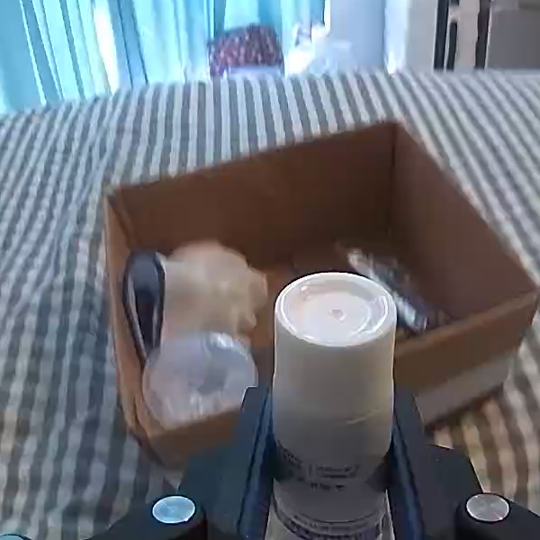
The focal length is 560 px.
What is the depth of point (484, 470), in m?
0.316
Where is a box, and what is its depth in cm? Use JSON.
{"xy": [289, 206], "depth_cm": 41.0}
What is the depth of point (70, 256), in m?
0.413
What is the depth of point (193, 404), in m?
0.267
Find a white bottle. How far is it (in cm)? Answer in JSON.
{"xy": [334, 320], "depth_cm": 8.6}
